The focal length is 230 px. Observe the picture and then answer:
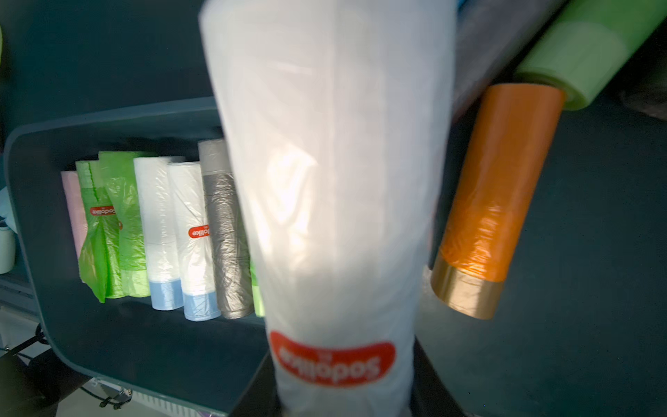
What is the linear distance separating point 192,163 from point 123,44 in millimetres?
177

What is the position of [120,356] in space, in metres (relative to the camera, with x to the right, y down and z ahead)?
(-0.240, 0.167, 0.265)

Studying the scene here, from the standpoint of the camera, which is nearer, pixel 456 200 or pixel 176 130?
pixel 456 200

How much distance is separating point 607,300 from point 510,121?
0.155 m

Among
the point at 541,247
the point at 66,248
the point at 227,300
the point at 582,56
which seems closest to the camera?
the point at 582,56

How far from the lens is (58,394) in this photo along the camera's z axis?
0.949 ft

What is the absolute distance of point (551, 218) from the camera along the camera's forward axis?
18.0 centimetres

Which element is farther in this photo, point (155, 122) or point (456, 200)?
point (155, 122)

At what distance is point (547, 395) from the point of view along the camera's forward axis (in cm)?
19.9

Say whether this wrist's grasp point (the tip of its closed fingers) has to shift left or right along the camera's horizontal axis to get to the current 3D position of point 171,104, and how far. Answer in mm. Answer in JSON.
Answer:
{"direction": "left", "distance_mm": 123}

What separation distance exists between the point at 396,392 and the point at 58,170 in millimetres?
404

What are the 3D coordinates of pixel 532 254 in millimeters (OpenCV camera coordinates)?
(160, 42, 187)

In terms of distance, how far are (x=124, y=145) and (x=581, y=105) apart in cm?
41.1

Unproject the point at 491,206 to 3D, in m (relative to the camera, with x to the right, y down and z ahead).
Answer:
(0.106, 0.005, 0.156)

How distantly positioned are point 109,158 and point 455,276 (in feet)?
1.083

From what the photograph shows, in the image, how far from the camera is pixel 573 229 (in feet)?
0.581

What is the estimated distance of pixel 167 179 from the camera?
22.0cm

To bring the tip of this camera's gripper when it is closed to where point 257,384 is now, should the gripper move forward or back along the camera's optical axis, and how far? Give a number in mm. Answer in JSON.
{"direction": "back", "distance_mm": 36}

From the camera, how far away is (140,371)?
24.7cm

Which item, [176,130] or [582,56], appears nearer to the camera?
[582,56]

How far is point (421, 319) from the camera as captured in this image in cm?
21.9

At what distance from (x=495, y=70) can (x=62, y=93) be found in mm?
487

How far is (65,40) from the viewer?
0.946 feet

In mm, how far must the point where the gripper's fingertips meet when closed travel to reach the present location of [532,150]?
153

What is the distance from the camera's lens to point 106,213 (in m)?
0.250

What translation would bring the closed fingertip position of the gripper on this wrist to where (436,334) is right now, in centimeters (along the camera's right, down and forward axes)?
(9.2, 6.7, 12.3)

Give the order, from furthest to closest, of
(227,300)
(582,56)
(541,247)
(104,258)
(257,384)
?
1. (104,258)
2. (227,300)
3. (541,247)
4. (582,56)
5. (257,384)
